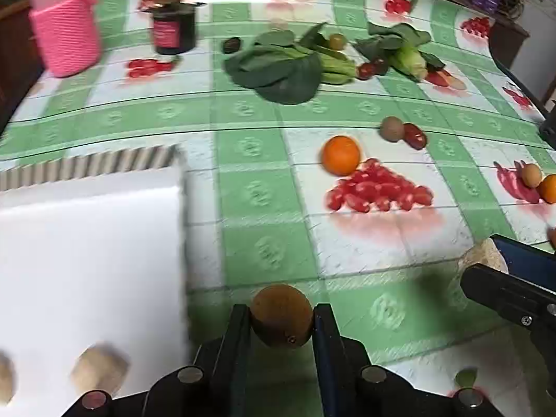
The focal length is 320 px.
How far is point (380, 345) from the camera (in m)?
0.176
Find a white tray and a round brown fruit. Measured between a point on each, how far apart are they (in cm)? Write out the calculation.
White tray: at (61, 265), depth: about 17.6 cm
Round brown fruit: at (282, 315), depth: about 11.1 cm
Gap in the image plane: about 14.5 cm
Depth gap = 17.6 - 11.1 = 6.5 cm
Total distance = sqrt(gap in the image plane^2 + depth gap^2) = sqrt(14.5^2 + 6.5^2) = 15.9 cm
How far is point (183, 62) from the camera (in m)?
0.324
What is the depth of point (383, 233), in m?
0.220
